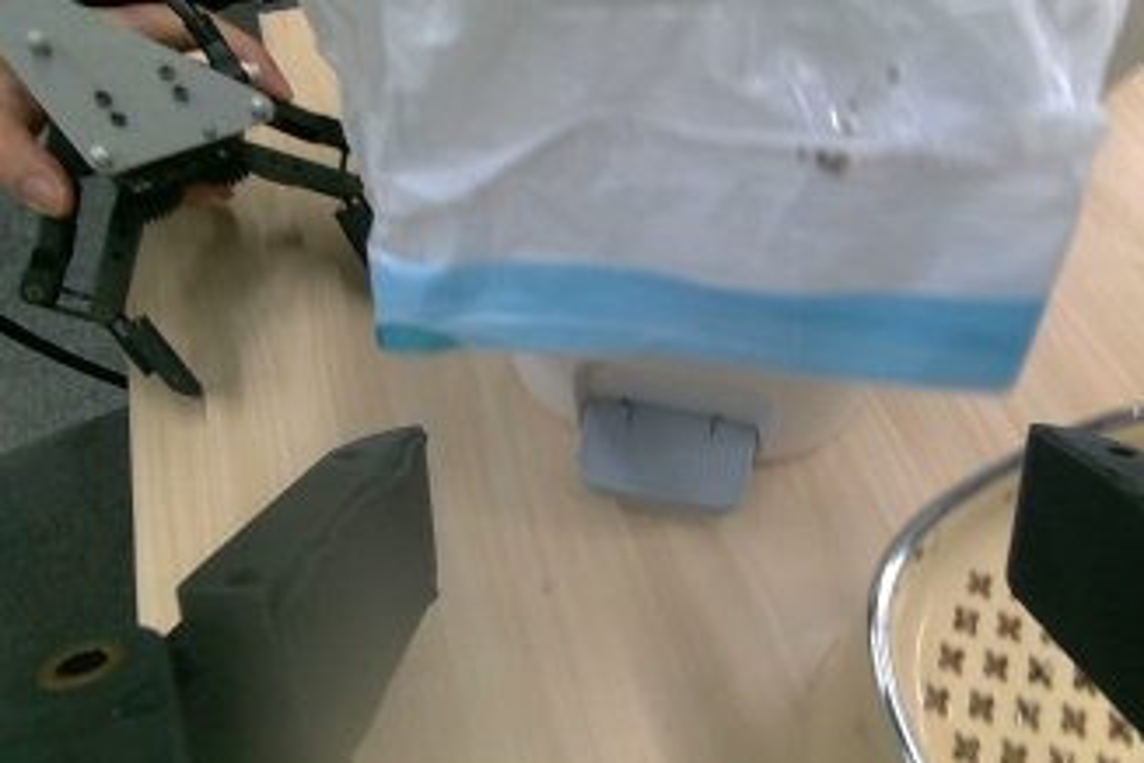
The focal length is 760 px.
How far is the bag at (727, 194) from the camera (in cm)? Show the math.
Real size ≈ 13.5 cm
Endpoints: (372, 194), (1082, 194)
Apparent size = 1082 − 372 = 710 px
Depth = focal length × real size ÷ apparent size = 760 × 13.5 ÷ 710 = 14.5 cm
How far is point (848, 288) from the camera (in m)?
0.14
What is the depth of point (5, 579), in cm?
34.7
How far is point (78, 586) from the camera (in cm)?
34.5
